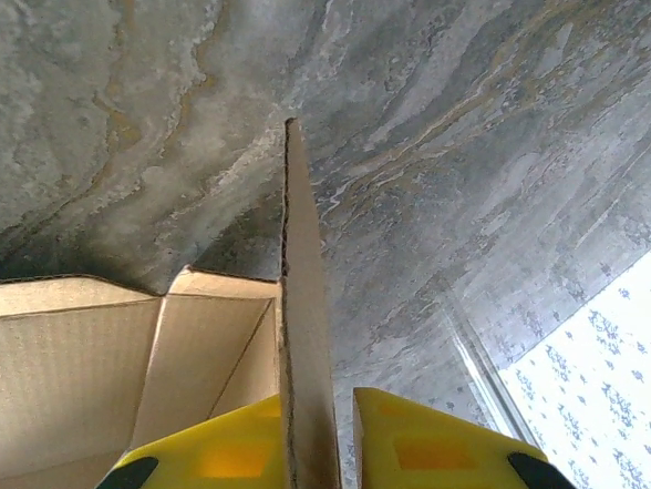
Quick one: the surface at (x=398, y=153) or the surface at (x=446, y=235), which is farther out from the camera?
The surface at (x=446, y=235)

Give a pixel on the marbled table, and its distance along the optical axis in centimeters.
(x=484, y=135), 14 centimeters

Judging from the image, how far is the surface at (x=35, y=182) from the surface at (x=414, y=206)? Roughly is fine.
About 12 centimeters

